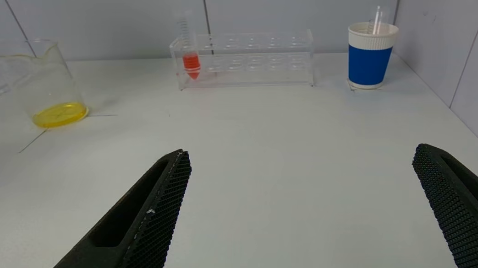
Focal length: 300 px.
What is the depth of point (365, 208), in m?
0.290
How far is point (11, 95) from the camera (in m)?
0.522
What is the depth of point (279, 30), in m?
0.643
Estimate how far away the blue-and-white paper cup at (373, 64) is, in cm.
47.8
